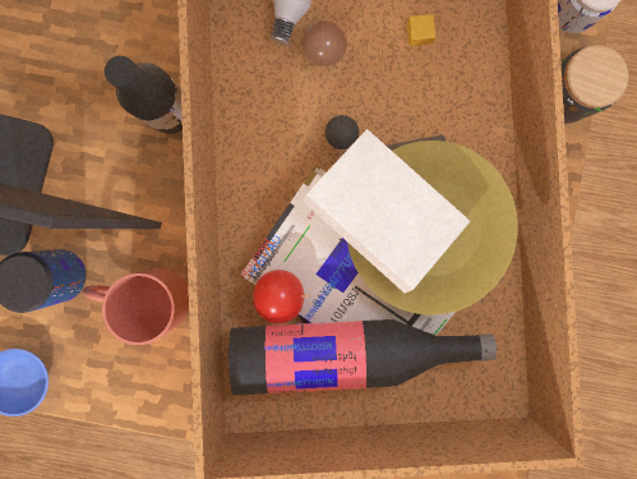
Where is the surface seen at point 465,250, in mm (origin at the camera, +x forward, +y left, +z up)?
(802, -162, -13)

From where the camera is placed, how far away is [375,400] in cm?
92.7

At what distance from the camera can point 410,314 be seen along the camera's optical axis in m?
0.87

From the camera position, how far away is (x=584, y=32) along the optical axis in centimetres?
92.2

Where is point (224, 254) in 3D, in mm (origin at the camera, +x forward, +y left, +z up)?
(925, 119, -19)

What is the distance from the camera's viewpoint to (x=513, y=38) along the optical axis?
2.936ft

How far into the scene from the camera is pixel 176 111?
2.751ft

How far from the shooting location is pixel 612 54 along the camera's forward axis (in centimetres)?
80.4

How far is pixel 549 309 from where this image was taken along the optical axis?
816mm

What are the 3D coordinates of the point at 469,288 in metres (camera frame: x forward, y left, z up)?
(0.788, -0.163, -0.052)

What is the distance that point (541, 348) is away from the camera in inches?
33.64

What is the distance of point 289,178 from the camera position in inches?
36.35
